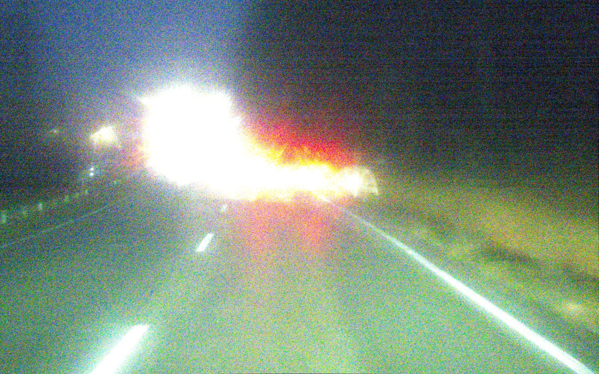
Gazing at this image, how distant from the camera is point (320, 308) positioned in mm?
11095

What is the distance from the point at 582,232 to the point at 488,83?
25.0 m

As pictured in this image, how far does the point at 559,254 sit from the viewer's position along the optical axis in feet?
51.4

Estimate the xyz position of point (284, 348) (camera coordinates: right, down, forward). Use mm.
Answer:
(-105, 1346, 8771)

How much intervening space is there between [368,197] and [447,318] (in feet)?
88.3

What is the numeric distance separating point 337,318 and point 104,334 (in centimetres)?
221

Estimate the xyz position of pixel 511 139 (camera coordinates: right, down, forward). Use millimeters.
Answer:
(7286, -1491, 36385)

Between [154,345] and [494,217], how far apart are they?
46.7 feet

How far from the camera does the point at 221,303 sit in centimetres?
1167

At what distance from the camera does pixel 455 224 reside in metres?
21.9

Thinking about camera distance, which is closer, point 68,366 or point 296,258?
point 68,366

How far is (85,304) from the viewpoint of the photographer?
11.1 m

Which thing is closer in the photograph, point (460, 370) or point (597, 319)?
point (460, 370)

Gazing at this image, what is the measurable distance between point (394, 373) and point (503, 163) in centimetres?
2759

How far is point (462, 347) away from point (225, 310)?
9.34 feet

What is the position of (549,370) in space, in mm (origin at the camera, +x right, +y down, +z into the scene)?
(1944, 1439, 8251)

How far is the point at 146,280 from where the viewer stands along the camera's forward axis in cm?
1354

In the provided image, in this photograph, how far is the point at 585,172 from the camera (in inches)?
1034

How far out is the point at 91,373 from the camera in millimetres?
7589

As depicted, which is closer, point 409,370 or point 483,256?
point 409,370

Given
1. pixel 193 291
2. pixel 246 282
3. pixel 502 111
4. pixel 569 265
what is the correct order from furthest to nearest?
1. pixel 502 111
2. pixel 569 265
3. pixel 246 282
4. pixel 193 291

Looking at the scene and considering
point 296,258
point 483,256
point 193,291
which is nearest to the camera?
point 193,291

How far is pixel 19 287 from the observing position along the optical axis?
12724mm
